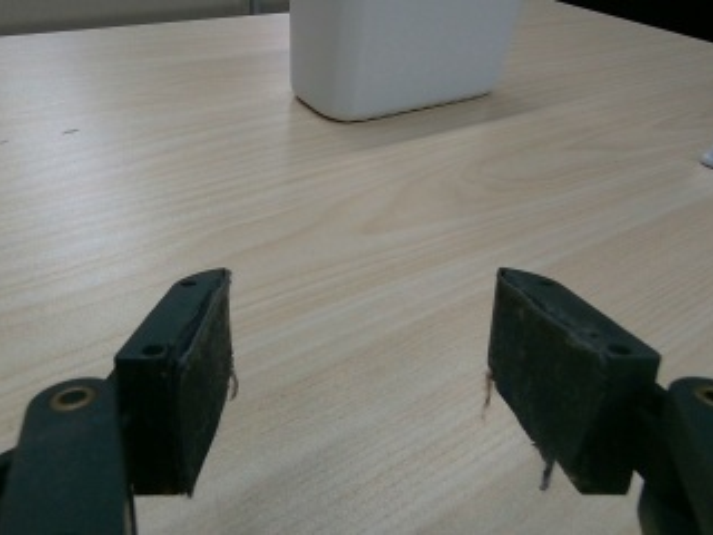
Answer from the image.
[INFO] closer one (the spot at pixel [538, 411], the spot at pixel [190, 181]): The spot at pixel [538, 411].
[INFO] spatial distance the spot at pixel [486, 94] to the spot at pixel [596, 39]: 24.4 centimetres.
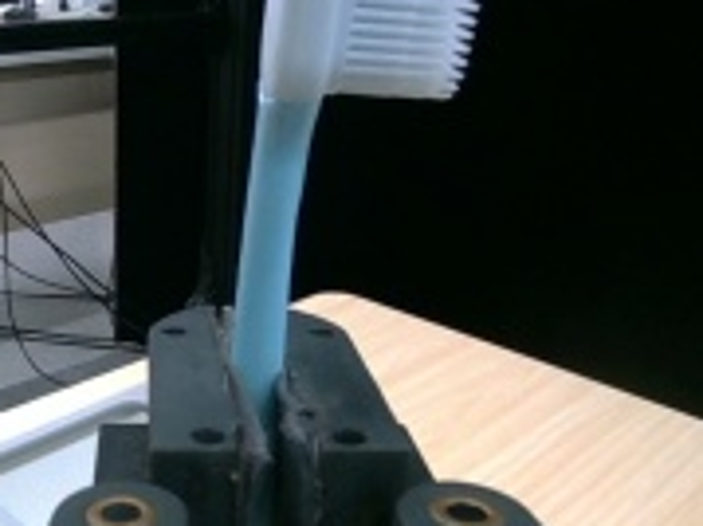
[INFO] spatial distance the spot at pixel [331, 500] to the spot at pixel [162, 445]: 1.7 centimetres.
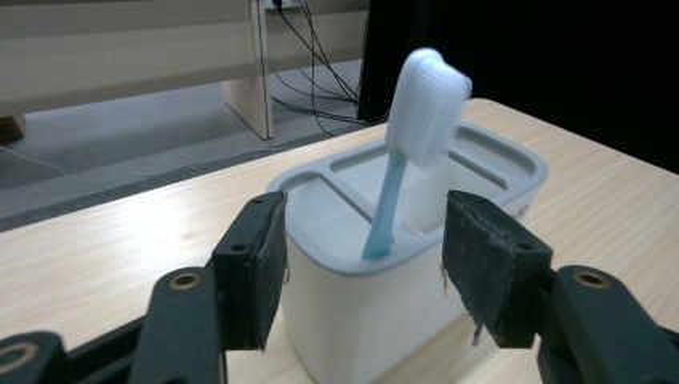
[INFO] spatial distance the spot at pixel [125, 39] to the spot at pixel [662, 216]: 144.9 centimetres.
